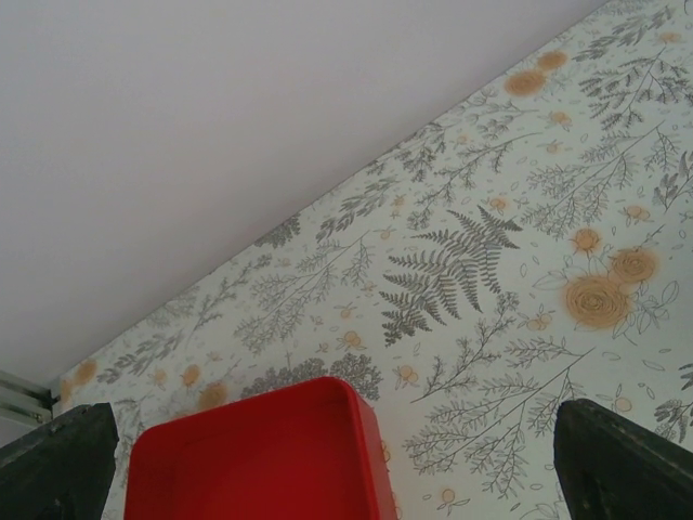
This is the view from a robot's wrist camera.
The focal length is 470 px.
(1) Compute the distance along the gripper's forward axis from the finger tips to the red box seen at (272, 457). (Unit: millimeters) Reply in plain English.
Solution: In the pointing direction, the distance still to close between the jaws and the red box seen at (272, 457) is 198 mm.
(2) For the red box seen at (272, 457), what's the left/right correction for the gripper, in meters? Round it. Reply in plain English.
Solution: The horizontal offset in the image from the tool tip to the red box seen at (272, 457) is 0.05 m to the left.
